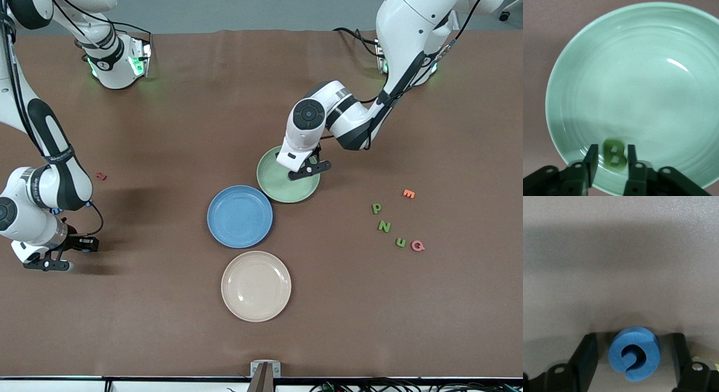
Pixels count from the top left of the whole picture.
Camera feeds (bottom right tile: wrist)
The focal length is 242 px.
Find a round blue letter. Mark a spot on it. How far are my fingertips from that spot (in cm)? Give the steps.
Where the fingertips would meet: at (634, 346), depth ≈ 16.4 cm
Round blue letter: at (635, 355), depth ≈ 14.8 cm
Ahead = object depth - fingertip depth = 14.8 - 16.4 = -1.6 cm
Right of the fingertips ≈ 0.2 cm
Down from the fingertips ≈ -0.1 cm
Distance = √(ahead² + right² + down²) = √((-1.6)² + 0.2² + (-0.1)²) = 1.6 cm
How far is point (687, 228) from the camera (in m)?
0.142
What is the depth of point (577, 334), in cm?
15.2
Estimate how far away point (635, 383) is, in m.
0.155
